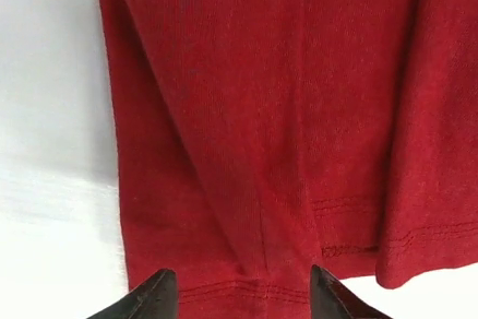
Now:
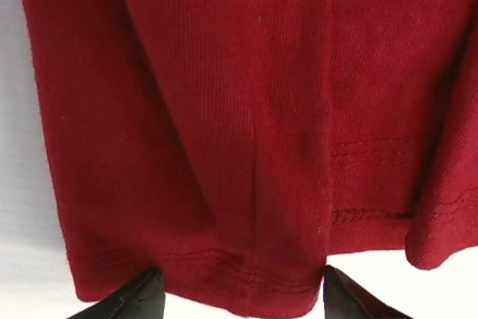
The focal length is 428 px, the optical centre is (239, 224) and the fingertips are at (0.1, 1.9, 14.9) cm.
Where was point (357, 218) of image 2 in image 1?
[337, 253]
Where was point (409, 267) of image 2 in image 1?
[379, 287]
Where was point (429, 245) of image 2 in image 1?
[390, 270]
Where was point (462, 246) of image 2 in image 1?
[419, 271]
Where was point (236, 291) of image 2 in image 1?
[255, 308]
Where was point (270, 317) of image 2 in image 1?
out of view
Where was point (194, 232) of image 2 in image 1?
[221, 267]
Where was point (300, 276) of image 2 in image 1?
[302, 289]
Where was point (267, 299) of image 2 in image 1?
[280, 310]
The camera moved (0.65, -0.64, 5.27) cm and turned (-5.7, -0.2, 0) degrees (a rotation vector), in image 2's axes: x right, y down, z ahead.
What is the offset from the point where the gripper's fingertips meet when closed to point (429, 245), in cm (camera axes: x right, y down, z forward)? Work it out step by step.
Same point in image 1: (390, 270)
Lens distortion: small
Without the rotation = (390, 270) rotated by (5.7, 0.2, 0) degrees = (391, 227)
Shift in x = 391 − 429 = -38 px
Pixels from centre = 391 − 239 = 152 px
Depth = (focal length × move right − pixels from centre × move ahead) ÷ shift = (428 × 0.65 − 152 × 5.27) ÷ (-38) = (278.2 − 801.04) ÷ (-38) = -522.84 ÷ (-38) = 13.8 cm
Right of the camera = (x − centre x) × depth ÷ focal length = (429 − 239) × 13.8 ÷ 428 = 6.1 cm
Down from the camera = (y − centre y) × depth ÷ focal length = (245 − 224) × 13.8 ÷ 428 = 0.7 cm
From the fingertips = (right, down, depth) − fingertips = (6.1, 0.7, 13.8) − (0.1, 1.9, 14.9) = (6.0, -1.2, -1.1) cm
Between the fingers? no
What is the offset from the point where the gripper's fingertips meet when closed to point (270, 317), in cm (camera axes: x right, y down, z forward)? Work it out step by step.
Same point in image 1: out of view, so can't triangulate
Depth ≈ 15.0 cm
Right of the camera = (x − centre x) × depth ÷ focal length = (270 − 239) × 15.0 ÷ 428 = 1.1 cm
Down from the camera = (y − centre y) × depth ÷ focal length = (317 − 224) × 15.0 ÷ 428 = 3.3 cm
From the fingertips = (right, down, depth) − fingertips = (1.1, 3.3, 15.0) − (0.1, 1.9, 14.9) = (1.0, 1.4, 0.1) cm
Between the fingers? yes
